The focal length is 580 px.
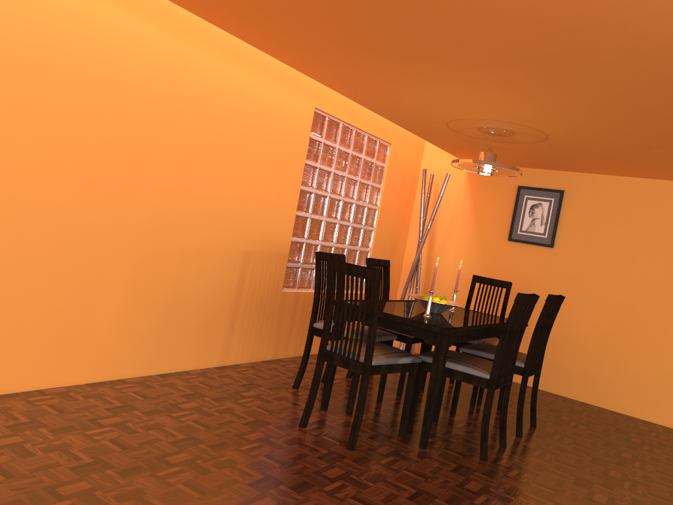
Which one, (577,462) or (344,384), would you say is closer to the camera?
(577,462)

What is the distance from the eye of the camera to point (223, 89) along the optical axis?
125 inches

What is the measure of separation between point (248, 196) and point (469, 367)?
63.8 inches

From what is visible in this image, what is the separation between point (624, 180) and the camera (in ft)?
14.2

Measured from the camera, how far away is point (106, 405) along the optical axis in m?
2.56

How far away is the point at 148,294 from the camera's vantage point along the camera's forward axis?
3007 millimetres

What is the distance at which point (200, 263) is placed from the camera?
3266 millimetres

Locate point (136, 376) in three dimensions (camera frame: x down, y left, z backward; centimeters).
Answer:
(64, 104, -303)

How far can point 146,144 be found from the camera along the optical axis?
2842mm

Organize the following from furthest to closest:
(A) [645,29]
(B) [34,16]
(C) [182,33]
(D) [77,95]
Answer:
(C) [182,33] > (D) [77,95] > (B) [34,16] > (A) [645,29]

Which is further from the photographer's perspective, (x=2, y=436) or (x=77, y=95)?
(x=77, y=95)

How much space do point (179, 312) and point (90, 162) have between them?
97 cm

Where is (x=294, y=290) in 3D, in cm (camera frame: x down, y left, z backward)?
(27, 29, -405)

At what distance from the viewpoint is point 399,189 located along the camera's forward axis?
500 centimetres

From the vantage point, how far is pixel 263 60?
11.2ft

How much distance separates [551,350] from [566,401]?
16.0 inches

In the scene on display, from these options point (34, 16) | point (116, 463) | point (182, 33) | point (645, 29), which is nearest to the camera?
point (645, 29)

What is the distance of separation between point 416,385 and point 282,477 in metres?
0.98

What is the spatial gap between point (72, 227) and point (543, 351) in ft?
8.60

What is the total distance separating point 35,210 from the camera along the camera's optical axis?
8.03 ft

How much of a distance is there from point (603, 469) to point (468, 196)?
8.59 feet

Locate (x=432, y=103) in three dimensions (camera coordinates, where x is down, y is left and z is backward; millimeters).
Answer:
(-817, -528, -3197)
